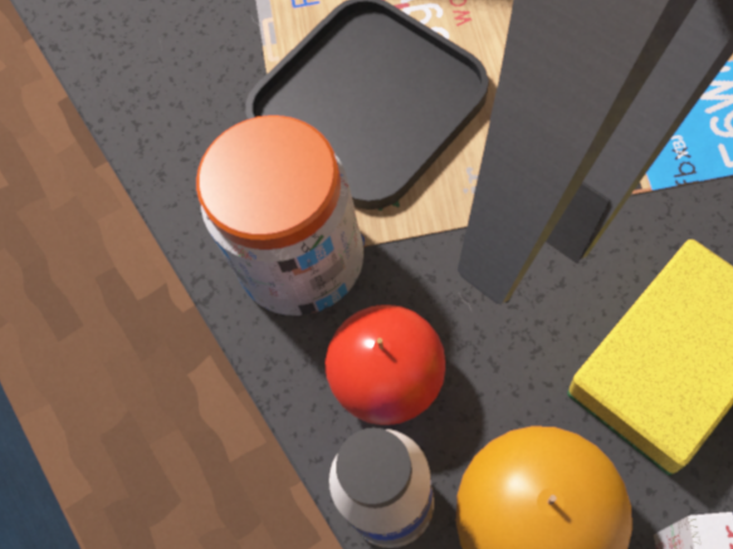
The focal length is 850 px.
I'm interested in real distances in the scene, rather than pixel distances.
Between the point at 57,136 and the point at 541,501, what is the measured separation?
3.848ft

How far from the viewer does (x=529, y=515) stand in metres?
0.352

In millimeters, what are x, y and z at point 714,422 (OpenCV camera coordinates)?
(168, 71, 401)

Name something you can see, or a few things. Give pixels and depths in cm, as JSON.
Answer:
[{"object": "jar", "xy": [282, 214], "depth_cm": 39.1}, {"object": "sponge", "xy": [682, 356], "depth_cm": 41.5}, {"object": "tray", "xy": [376, 94], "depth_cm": 52.5}]

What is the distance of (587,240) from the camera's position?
285mm

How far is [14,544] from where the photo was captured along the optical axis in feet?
2.993

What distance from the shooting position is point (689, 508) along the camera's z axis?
415 mm

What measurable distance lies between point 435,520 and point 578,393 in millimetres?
96

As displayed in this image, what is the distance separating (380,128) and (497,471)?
0.233 m

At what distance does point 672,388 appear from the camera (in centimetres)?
40.9

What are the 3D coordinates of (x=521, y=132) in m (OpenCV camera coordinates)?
(0.042, -0.038, 0.228)

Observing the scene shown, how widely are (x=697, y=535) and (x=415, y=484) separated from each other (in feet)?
0.389

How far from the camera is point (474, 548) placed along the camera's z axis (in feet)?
1.207

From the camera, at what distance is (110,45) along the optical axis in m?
0.565

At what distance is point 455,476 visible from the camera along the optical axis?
0.433 metres
